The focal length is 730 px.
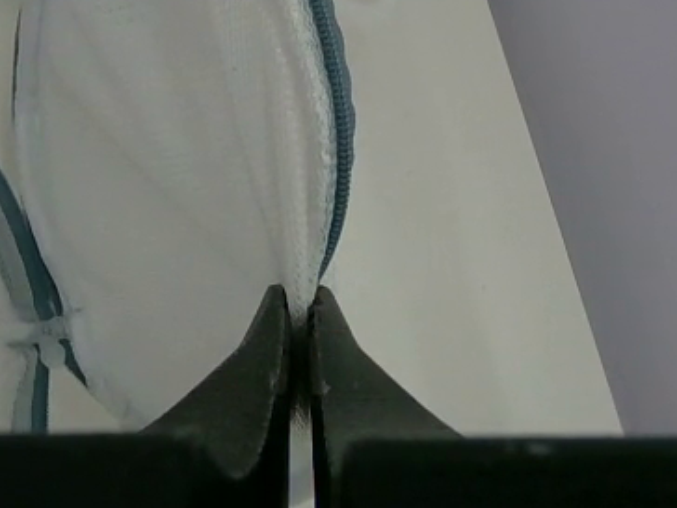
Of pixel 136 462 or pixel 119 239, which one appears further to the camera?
pixel 119 239

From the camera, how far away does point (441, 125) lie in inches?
22.56

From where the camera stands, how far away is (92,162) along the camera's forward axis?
0.20 m

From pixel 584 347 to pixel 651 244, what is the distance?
0.415 ft

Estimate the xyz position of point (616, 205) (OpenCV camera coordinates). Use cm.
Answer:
(25.7, -4.5, 68.2)

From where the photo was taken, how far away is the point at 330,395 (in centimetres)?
9.5

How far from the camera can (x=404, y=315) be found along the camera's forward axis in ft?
1.51

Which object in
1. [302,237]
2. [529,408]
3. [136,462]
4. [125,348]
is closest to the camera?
[136,462]

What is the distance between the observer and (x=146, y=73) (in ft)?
0.57

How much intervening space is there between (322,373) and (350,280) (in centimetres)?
33.3

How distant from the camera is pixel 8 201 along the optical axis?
0.962 ft

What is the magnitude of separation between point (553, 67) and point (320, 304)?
0.67m

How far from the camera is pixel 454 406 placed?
0.46 metres

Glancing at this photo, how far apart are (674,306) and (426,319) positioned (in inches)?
11.20

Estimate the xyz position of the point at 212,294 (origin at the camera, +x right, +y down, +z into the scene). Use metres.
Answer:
(-0.031, 0.010, 0.177)

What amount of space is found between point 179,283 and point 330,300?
6.0 cm

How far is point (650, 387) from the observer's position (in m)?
0.65

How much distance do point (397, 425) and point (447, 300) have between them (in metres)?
0.42

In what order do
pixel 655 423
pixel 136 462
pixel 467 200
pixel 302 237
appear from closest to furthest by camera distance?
pixel 136 462 < pixel 302 237 < pixel 467 200 < pixel 655 423

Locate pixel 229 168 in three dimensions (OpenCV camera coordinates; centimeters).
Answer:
(-2.3, -1.8, 15.5)

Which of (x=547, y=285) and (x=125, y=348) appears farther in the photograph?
(x=547, y=285)

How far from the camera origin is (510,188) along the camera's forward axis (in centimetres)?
61.1
